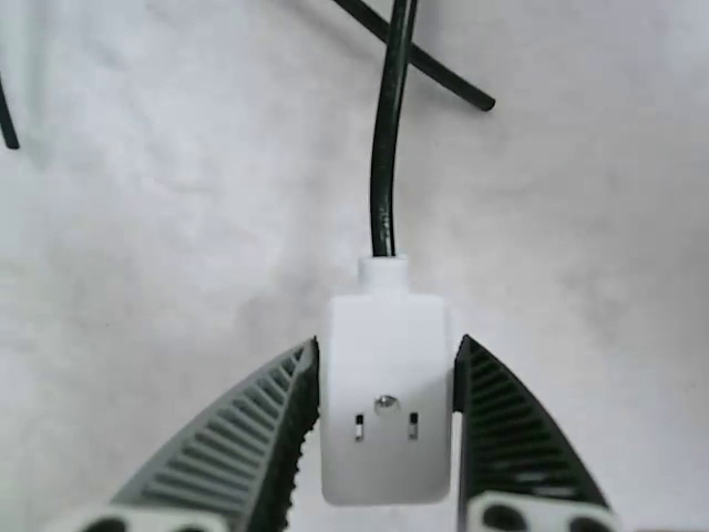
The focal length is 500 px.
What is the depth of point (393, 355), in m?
0.11
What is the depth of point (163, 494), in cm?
8.5
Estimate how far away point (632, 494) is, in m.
0.17
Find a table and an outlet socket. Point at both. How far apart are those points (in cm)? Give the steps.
Table: at (167, 221), depth ≈ 14.7 cm
Outlet socket: at (384, 381), depth ≈ 11.3 cm
Gap in the image plane ≈ 7.2 cm
Depth gap = 14.7 − 11.3 = 3.4 cm
Distance = √(gap in the image plane² + depth gap²) = √(7.2² + 3.4²) = 8.0 cm
